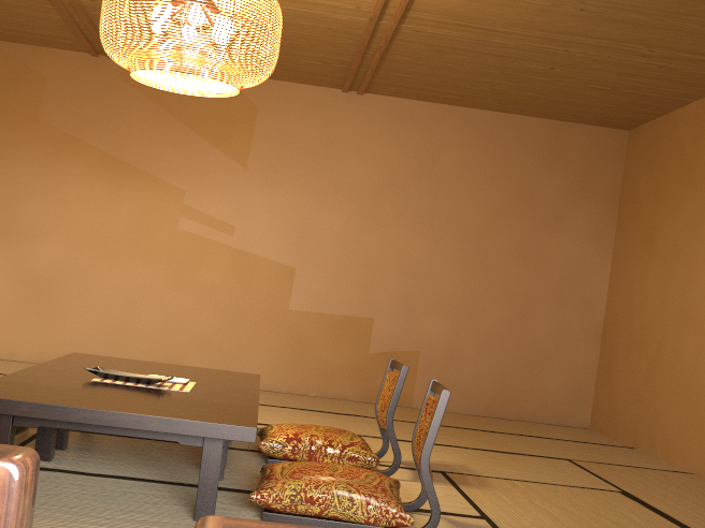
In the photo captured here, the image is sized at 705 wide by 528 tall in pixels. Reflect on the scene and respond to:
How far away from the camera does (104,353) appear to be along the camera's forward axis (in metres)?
7.57

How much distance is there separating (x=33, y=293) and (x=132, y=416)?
4.81m

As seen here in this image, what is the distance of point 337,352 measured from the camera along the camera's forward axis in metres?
7.74

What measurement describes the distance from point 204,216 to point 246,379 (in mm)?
3155

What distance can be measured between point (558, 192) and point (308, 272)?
2162 millimetres

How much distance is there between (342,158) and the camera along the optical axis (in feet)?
25.6

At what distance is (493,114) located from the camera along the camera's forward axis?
25.9ft

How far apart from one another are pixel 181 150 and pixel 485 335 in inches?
114

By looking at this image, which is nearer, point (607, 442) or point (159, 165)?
point (607, 442)

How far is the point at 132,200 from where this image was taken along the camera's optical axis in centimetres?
763

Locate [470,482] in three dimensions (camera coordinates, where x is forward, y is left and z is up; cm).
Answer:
(464, -58, -107)

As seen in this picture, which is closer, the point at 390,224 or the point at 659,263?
the point at 659,263

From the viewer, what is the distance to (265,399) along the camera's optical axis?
23.1 feet

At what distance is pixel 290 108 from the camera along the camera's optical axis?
7.76m

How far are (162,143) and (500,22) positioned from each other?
10.5 feet

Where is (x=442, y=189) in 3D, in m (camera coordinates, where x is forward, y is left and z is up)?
(7.85, -0.73, 0.61)

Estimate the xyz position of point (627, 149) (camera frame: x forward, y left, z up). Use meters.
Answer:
(7.98, -2.27, 0.94)

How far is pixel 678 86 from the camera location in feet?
21.1

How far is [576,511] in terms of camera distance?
4250 millimetres

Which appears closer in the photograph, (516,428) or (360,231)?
(516,428)

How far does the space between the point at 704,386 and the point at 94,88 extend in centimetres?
505
